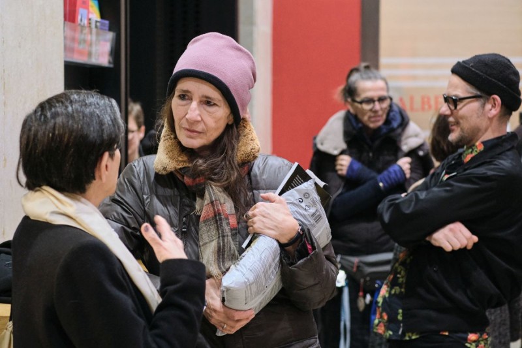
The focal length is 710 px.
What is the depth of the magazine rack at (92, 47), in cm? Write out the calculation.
Endpoints: (63, 44), (115, 44)
True size: about 24.7 cm
Apparent size = 115 - 63 = 52 px
Distance = focal length * true size / apparent size = 710 * 24.7 / 52 = 337.2 cm
